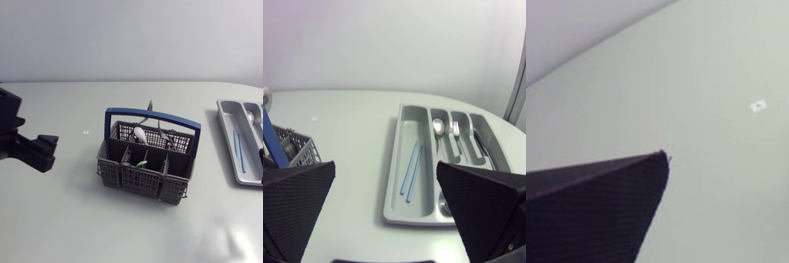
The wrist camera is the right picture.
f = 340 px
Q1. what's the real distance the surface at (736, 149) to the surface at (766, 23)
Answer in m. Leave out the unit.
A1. 0.238

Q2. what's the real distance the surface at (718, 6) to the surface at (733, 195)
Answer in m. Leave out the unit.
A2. 0.389

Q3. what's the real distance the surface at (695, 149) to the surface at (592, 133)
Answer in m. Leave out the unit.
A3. 0.203

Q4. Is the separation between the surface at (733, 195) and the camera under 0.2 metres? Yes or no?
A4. No.

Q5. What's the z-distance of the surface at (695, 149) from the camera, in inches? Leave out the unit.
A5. 17.0

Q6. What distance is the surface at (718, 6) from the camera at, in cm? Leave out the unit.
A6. 60.8

